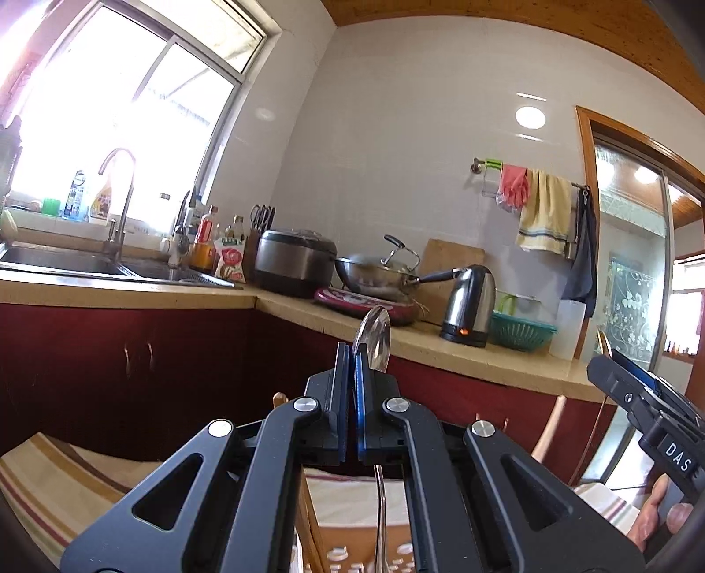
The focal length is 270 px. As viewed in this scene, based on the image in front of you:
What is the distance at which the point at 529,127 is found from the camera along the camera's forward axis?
3.161 ft

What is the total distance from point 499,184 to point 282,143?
1.257m

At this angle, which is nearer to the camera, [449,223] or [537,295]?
[537,295]

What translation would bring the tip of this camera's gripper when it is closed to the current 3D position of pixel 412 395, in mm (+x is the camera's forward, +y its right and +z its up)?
(450, 139, -222)

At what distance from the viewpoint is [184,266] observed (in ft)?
3.100

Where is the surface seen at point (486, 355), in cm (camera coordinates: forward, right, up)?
(61.1, 33.9, -17.8)

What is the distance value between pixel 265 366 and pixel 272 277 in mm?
307

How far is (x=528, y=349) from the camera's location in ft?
2.459

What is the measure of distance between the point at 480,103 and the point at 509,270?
0.890 m

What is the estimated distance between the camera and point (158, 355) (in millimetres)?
483

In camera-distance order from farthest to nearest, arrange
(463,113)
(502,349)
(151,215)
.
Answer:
1. (463,113)
2. (151,215)
3. (502,349)

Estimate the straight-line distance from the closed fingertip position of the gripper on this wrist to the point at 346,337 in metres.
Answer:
0.528

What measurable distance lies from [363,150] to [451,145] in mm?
463

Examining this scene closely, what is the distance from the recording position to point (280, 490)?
4.5 centimetres

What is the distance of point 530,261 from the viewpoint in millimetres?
969

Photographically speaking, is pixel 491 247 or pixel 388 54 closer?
pixel 491 247

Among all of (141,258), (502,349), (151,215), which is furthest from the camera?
(151,215)

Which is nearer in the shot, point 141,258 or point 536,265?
point 141,258

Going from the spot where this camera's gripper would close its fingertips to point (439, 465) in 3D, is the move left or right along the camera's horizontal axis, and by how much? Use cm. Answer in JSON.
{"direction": "right", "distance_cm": 2.1}

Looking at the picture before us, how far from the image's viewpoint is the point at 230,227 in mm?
1043

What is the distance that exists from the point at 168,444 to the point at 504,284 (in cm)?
130.8

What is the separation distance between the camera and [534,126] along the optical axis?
95.4 cm

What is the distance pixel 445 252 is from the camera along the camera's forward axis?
109.4 cm

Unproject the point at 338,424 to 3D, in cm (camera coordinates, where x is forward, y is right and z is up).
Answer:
(7.4, -0.4, -4.2)

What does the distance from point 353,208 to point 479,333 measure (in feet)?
2.898

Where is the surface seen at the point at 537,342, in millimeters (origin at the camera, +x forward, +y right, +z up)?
(728, 607, -189)

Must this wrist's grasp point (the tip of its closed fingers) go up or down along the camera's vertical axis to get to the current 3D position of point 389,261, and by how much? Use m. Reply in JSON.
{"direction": "up", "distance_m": 0.105}
